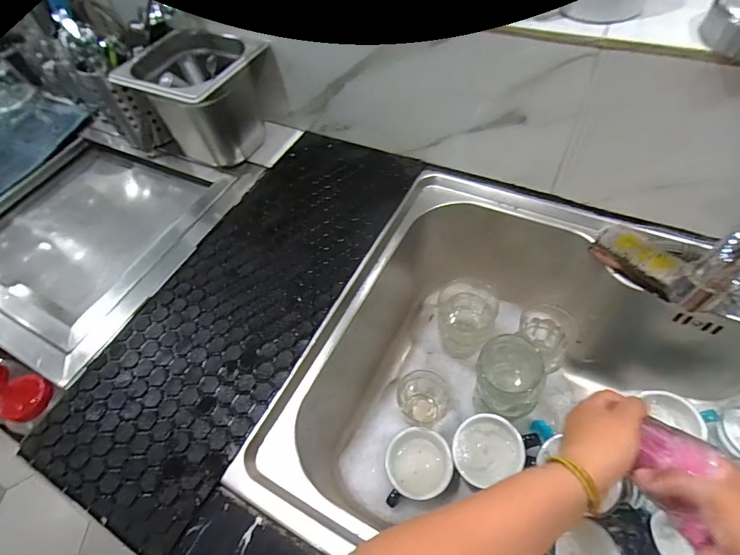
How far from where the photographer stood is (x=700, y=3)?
1.364 ft

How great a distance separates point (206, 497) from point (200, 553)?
45mm

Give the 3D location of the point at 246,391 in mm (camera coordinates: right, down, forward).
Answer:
(-135, 123, 446)

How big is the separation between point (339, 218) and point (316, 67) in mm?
295

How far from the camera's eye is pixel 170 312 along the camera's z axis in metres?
0.53

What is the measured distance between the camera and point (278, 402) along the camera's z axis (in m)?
0.44

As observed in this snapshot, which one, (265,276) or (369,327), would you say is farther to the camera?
(369,327)

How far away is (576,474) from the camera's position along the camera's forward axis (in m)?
0.34

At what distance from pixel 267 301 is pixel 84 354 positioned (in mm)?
230

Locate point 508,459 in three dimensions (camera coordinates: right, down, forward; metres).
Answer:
(0.185, 0.243, 0.549)

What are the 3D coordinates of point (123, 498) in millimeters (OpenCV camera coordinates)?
(-241, 216, 402)

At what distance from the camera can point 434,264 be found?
66.6 centimetres

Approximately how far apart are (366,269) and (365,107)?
0.880 ft

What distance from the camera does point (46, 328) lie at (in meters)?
0.56

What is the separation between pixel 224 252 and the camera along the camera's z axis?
1.898ft

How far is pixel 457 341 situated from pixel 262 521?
14.82 inches

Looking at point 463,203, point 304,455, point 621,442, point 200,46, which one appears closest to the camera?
point 621,442

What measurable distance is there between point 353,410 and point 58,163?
83.7cm

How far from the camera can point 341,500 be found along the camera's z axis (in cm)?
55.8

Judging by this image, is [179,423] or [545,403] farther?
[545,403]

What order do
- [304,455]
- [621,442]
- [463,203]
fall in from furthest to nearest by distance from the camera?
[463,203], [304,455], [621,442]

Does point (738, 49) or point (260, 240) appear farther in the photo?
point (260, 240)

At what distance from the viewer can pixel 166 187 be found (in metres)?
0.75
